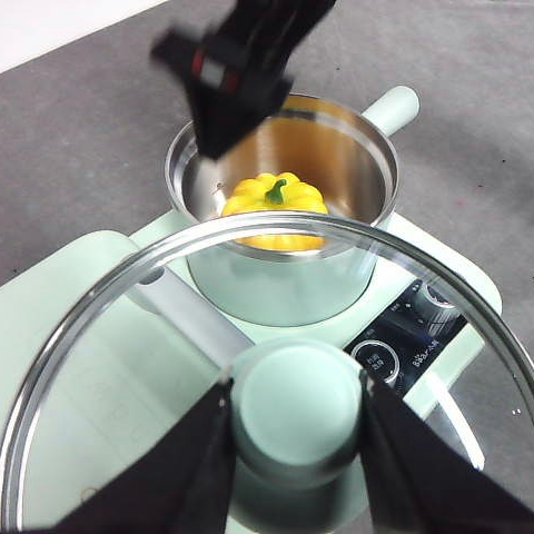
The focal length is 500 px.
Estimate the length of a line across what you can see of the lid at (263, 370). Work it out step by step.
Real span ≈ 15.3 cm
Opposite edges: (26, 377), (532, 364)
Span in the image = sqrt((532 - 26)^2 + (377 - 364)^2) = 506 px
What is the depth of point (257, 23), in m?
0.27
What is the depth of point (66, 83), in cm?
61.7
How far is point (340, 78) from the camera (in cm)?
64.2
